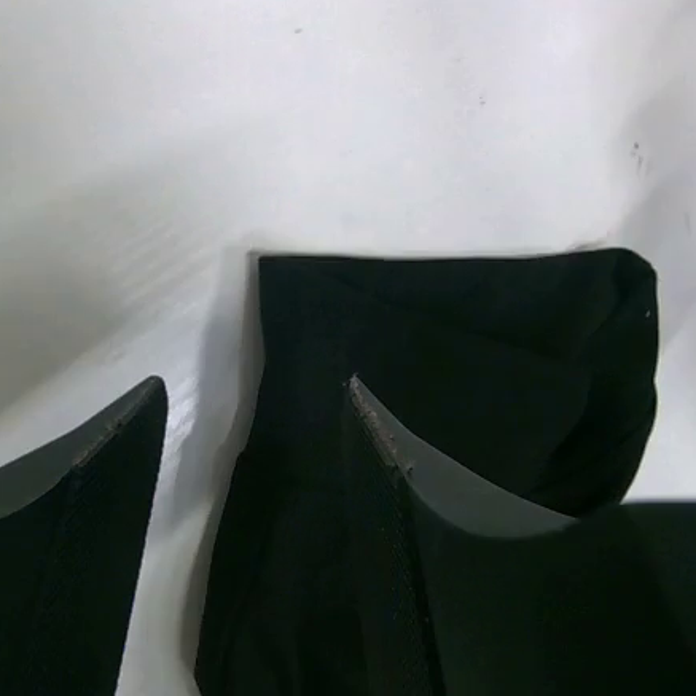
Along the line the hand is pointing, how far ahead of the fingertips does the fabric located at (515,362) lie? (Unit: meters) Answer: 0.072 meters.
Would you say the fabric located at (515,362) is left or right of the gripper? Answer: Right.
